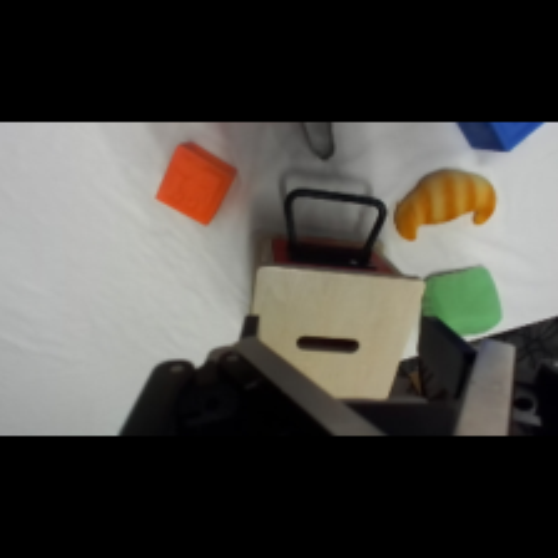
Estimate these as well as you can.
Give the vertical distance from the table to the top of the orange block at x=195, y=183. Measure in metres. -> 0.052 m
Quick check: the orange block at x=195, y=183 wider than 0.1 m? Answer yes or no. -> no
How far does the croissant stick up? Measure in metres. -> 0.026 m
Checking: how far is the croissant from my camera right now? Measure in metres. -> 0.327 m
